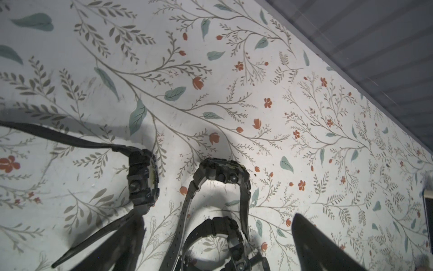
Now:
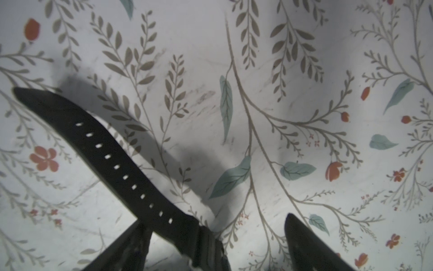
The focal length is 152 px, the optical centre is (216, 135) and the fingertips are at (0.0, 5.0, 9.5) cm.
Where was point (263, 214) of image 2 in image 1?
[172, 127]
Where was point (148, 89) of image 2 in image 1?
[54, 94]
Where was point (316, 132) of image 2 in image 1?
[171, 68]
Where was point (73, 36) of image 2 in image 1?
out of view
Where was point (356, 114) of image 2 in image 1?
[188, 49]
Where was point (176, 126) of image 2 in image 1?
[83, 105]
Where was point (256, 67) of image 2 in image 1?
[112, 54]
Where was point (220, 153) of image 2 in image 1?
[120, 107]
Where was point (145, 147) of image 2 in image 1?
[71, 126]
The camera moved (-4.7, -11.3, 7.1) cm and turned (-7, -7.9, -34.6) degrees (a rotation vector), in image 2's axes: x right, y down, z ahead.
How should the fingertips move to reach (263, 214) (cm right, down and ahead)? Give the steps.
Match in image 1: (172, 127)
Lens distortion: small
Corrected for the turn = (172, 127) rotated by (7, 7.9, 34.6) degrees = (210, 92)
Parallax in y = 92 - 214 = -122 px
Pixels from centre = 92 - 135 = -43 px
Depth = (focal length * move down - pixels from centre * move ahead) / parallax = (152 * (-11.3) - (-43) * 7.1) / (-122) = (-1717.6 - (-305.3)) / (-122) = -1412.3 / (-122) = 11.6 cm
Right of the camera ≈ 3.6 cm
Down from the camera ≈ 5.6 cm
Offset = (right, down, depth) - fingertips = (3.6, 5.6, 11.6) - (0.0, 5.0, 9.5) = (3.6, 0.6, 2.1) cm
Is that point where the fingertips would close? no
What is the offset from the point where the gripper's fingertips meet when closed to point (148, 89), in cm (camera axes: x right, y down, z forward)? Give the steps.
Match in image 1: (54, 94)
Lens distortion: small
Corrected for the turn = (54, 94) rotated by (7, 7.9, 34.6) degrees = (135, 3)
Parallax in y = 3 - 89 = -86 px
Pixels from centre = 3 - 135 = -132 px
Depth = (focal length * move down - pixels from centre * move ahead) / parallax = (152 * (-11.3) - (-132) * 7.1) / (-86) = (-1717.6 - (-937.2)) / (-86) = -780.4 / (-86) = 9.1 cm
Right of the camera ≈ -4.0 cm
Down from the camera ≈ -2.6 cm
Offset = (right, down, depth) - fingertips = (-4.0, -2.6, 9.1) - (0.0, 5.0, 9.5) = (-4.0, -7.6, -0.4) cm
Is that point where the fingertips would close? no
